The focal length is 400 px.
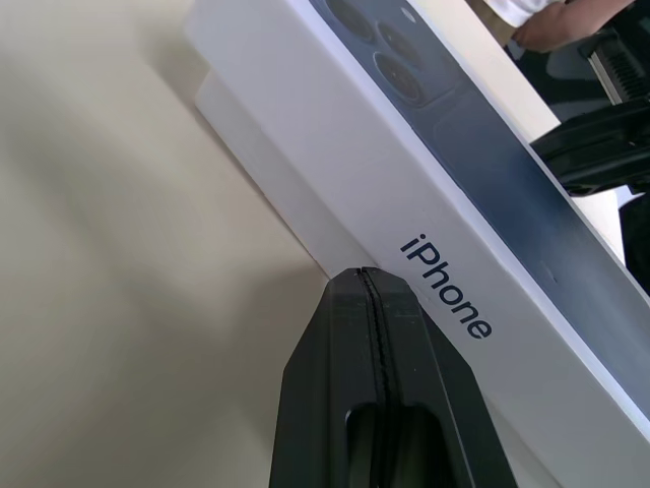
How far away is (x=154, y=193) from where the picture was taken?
0.097 m

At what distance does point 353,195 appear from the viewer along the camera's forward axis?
0.295 ft

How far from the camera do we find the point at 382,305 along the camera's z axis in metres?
0.073

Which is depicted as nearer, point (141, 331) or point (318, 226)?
point (141, 331)

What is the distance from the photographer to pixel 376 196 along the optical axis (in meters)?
0.087

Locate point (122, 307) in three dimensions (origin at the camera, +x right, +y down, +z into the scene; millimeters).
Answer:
(-41, 12, 81)

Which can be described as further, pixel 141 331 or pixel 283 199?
pixel 283 199

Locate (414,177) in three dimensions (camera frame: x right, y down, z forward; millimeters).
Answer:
(18, -14, 81)

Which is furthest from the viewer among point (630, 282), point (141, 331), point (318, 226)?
point (630, 282)

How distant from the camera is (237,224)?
10.8 cm

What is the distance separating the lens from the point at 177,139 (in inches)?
4.31

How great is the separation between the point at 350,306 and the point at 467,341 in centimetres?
3.5

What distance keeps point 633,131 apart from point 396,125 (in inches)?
5.09

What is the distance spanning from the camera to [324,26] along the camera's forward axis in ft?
0.272

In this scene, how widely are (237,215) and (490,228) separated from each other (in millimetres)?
64

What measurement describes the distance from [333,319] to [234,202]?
2.14 inches

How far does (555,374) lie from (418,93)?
0.235ft

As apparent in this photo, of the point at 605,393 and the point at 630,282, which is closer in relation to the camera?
the point at 605,393

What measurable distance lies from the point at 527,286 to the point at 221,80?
0.084 metres

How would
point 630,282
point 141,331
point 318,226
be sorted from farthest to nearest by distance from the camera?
1. point 630,282
2. point 318,226
3. point 141,331

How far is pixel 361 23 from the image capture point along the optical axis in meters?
0.097

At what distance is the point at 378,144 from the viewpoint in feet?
0.271

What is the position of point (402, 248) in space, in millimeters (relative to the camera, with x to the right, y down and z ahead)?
(17, 0, 89)
